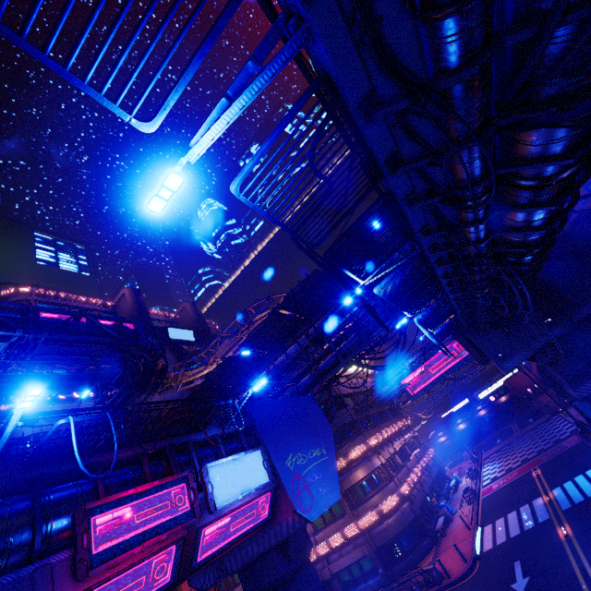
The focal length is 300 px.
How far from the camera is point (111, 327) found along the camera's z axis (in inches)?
765

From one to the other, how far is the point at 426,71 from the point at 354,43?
1.72 m

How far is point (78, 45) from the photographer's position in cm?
288

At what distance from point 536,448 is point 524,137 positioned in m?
38.9

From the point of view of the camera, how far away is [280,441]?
15.6 meters

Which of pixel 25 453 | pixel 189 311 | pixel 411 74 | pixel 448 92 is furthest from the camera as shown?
pixel 189 311

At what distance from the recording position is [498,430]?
173 ft

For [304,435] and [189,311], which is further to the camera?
[189,311]

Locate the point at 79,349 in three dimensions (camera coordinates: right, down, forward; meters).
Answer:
(-13.07, 3.27, 17.91)

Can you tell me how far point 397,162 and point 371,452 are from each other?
30.3 meters

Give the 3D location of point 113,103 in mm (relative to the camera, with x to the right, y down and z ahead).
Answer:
(-2036, -2139, 3299)

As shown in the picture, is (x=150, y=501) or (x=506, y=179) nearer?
(x=506, y=179)

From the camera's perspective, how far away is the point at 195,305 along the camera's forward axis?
73.1m

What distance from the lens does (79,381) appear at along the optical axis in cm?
2352

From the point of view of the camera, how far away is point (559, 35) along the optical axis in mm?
3783

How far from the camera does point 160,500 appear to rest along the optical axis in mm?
9398

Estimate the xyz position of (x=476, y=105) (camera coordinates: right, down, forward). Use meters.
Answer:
(2.84, -2.99, 4.65)

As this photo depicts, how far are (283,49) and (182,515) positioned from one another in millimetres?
12387

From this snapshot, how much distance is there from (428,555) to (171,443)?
25.7m

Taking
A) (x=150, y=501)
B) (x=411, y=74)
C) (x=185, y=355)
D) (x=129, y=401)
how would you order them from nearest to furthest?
(x=411, y=74) < (x=150, y=501) < (x=129, y=401) < (x=185, y=355)

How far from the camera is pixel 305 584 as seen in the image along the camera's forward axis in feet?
47.5

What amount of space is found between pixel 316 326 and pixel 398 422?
74.2 ft

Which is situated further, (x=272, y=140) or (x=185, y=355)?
(x=185, y=355)
